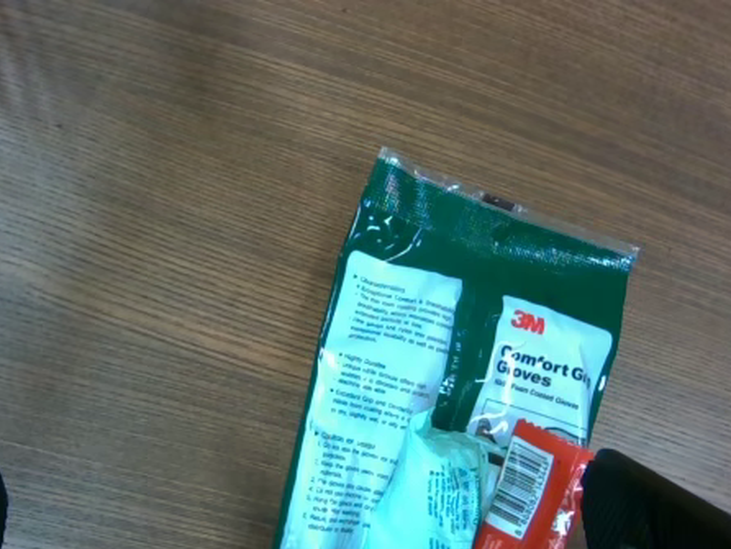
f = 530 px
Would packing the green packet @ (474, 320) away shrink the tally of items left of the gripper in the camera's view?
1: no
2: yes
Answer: 1
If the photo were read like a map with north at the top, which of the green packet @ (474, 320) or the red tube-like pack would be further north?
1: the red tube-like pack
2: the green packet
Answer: 2
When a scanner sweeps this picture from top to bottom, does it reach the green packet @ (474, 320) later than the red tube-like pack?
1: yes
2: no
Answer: 2
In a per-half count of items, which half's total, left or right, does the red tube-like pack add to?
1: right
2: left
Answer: 1
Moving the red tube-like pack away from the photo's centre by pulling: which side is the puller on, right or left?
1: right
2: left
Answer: 1
